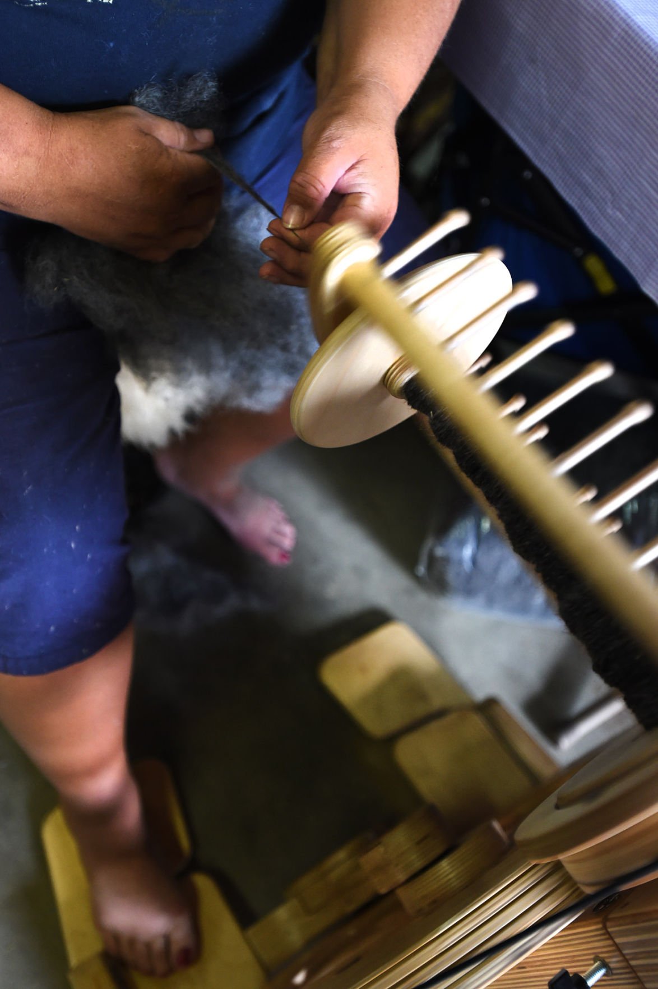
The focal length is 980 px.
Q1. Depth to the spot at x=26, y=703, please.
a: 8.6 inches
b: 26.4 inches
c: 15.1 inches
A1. b: 26.4 inches

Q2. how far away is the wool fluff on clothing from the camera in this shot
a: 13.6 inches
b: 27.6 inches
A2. b: 27.6 inches

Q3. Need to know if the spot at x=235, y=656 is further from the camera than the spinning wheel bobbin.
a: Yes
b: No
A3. a: Yes

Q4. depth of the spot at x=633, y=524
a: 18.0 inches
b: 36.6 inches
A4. b: 36.6 inches

